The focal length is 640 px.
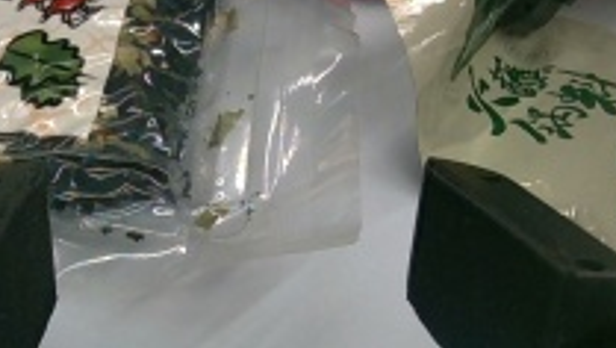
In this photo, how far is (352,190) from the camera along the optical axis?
19.5 cm

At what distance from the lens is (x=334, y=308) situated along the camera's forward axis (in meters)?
0.182

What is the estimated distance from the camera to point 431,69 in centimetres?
22.7

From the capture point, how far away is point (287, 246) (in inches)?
7.21

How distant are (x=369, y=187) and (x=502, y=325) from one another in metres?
0.128

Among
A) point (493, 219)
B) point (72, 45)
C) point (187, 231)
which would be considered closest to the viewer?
point (493, 219)

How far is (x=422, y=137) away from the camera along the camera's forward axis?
224 mm

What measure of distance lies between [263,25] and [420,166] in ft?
0.244

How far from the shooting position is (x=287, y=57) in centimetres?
22.6

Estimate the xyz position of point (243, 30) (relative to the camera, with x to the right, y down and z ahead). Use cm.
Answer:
(-2.4, -5.0, 23.2)

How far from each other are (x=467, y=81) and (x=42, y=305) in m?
0.187

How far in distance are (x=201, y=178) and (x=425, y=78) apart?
0.284 ft

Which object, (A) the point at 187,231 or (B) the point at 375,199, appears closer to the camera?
(A) the point at 187,231

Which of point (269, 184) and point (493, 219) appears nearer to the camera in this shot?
point (493, 219)

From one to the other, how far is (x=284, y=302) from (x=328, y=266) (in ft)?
0.062

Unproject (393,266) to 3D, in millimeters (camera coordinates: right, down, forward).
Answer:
(25, 28, 196)

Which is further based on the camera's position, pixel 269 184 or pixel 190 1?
pixel 190 1

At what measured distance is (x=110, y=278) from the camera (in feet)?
0.557

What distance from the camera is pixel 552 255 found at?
0.082m

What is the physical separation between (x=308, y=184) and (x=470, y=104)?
0.076 m

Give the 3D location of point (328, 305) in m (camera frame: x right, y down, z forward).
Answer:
(0.005, 0.037, 0.182)

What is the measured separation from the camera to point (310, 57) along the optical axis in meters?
0.231

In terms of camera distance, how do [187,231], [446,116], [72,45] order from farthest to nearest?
1. [446,116]
2. [72,45]
3. [187,231]
